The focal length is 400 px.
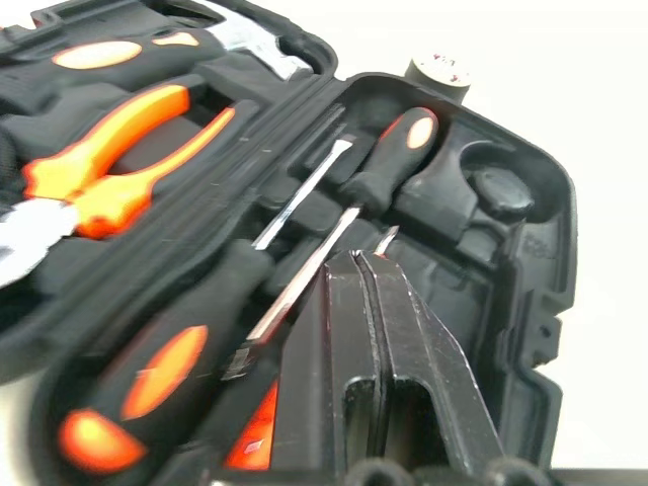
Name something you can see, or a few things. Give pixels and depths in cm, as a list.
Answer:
- screwdrivers [304, 274]: 15.5 cm

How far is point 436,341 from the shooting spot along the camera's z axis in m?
0.06

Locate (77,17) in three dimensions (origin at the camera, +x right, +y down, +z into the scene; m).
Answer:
(-0.131, -0.121, 0.208)

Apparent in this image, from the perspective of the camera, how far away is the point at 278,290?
150mm

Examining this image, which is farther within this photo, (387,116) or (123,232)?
(387,116)

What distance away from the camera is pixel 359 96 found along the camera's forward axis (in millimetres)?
232

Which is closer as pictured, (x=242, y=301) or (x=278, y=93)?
(x=242, y=301)

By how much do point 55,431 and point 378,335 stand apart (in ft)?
0.32

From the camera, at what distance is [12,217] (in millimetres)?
137

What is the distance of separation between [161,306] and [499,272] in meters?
0.14

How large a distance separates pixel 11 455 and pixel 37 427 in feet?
0.07

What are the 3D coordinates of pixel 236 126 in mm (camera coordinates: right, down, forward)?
(-41, -56, 185)

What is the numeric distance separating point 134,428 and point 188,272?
53 mm

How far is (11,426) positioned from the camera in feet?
0.39

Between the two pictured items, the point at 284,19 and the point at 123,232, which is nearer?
the point at 123,232

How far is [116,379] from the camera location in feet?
0.37

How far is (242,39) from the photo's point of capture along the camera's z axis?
234 millimetres

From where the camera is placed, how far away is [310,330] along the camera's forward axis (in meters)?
0.07
